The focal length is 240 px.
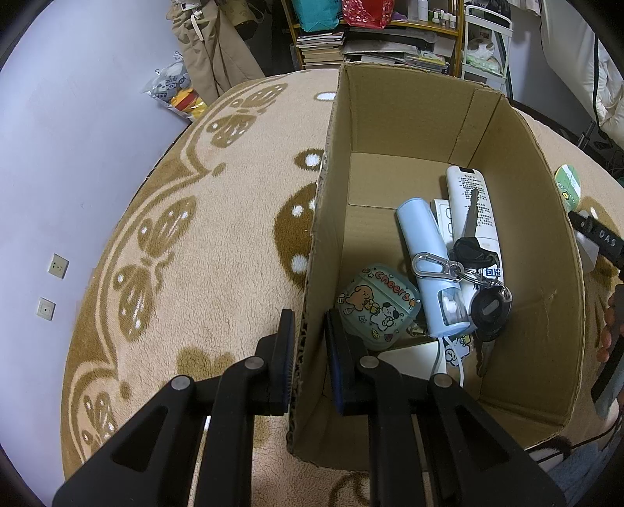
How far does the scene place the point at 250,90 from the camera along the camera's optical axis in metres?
0.393

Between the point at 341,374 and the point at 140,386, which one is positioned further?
the point at 140,386

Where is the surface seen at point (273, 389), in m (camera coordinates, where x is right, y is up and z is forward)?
(-0.011, -0.043, 0.068)

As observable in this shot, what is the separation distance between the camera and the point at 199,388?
66mm

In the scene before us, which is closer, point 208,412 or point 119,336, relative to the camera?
point 208,412

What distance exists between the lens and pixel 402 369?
0.137m

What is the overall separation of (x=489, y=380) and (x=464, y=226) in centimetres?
12.4

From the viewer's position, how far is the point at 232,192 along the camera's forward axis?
256 millimetres

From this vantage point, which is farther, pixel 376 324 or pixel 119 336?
pixel 119 336

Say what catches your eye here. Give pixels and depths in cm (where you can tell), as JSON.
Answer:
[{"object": "white remote", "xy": [460, 188], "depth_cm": 16.8}, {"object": "cartoon earbud case", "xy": [376, 304], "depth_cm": 15.3}, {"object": "pale blue bottle", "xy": [419, 226], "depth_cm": 16.8}, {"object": "open cardboard box", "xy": [519, 187]}]

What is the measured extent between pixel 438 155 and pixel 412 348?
0.190m

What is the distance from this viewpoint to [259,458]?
141mm

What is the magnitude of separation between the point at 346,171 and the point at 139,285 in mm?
263

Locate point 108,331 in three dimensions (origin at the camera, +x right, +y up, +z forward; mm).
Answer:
(-264, -101, 222)

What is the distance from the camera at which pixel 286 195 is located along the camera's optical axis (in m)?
0.235

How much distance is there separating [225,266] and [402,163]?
20.4cm

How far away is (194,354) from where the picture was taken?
0.615ft

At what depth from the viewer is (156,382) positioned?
0.594ft
